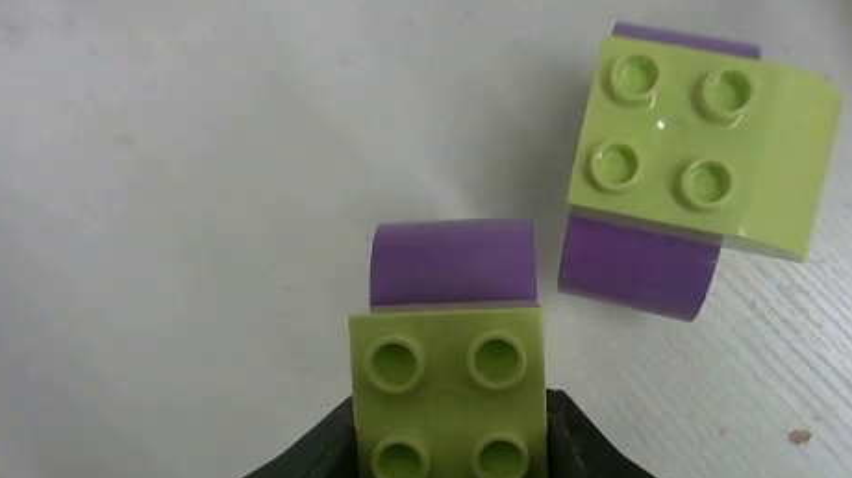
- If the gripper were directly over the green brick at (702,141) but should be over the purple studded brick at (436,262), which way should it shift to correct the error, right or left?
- left
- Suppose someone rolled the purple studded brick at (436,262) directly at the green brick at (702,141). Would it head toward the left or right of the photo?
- right
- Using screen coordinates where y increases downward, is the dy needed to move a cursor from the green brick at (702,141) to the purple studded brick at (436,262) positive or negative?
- positive
